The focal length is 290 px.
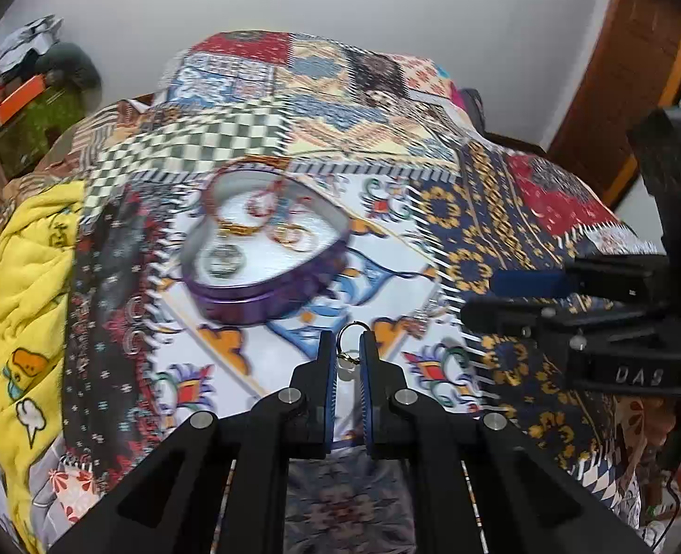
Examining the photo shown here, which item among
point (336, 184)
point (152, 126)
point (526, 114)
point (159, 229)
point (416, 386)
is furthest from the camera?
point (526, 114)

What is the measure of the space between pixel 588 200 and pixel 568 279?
0.864 ft

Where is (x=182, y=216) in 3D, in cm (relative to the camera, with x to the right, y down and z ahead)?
(-11.6, -4.3, 18.5)

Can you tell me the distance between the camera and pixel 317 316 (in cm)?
16.0

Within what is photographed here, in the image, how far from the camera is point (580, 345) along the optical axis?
74mm

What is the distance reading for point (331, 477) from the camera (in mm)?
108

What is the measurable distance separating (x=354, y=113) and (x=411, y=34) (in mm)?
1340

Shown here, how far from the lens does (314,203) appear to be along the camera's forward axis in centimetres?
17.8

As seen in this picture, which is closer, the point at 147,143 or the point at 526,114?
the point at 147,143

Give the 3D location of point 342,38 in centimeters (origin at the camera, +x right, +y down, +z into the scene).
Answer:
(-0.3, -115.3, 104.1)

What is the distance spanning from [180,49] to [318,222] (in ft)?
4.873

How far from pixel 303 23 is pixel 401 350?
1.469 meters

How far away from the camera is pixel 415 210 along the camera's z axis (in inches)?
9.27

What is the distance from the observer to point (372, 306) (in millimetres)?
171

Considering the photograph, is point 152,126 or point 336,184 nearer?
point 336,184

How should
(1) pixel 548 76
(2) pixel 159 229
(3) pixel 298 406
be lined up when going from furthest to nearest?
(1) pixel 548 76 → (2) pixel 159 229 → (3) pixel 298 406

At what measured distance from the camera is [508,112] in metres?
1.467

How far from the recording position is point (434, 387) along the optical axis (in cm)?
14.3

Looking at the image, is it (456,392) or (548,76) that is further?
(548,76)

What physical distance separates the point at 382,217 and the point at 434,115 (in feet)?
1.606

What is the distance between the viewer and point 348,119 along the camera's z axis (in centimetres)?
26.6

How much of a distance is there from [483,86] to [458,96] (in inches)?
40.89

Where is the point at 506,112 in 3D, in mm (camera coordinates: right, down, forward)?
(1117, -1104, 1465)
